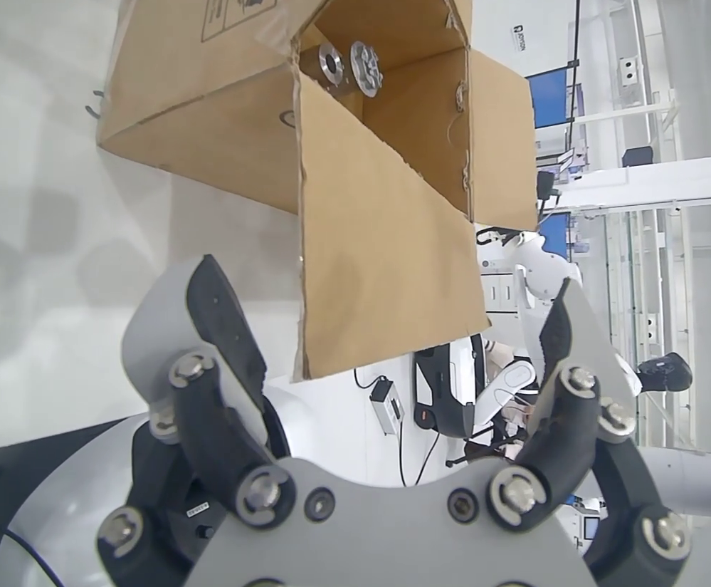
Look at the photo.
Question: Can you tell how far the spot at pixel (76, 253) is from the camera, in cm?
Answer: 21.2cm

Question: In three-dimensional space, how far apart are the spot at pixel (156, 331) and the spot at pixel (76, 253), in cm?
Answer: 17.4cm

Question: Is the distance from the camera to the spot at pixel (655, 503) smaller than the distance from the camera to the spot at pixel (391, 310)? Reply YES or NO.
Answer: YES

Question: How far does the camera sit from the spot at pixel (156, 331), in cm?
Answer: 8.8cm

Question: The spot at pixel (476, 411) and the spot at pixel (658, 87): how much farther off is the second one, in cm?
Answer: 218.8cm

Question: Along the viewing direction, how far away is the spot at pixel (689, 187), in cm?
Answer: 387.1cm

